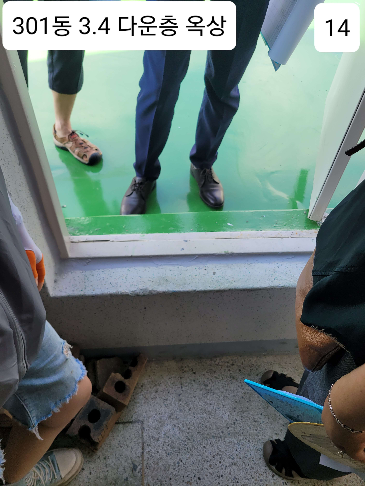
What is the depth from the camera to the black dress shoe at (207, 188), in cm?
162.7
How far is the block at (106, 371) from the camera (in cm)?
131.0
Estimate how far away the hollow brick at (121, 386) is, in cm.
127.3
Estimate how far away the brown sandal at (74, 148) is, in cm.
177.9
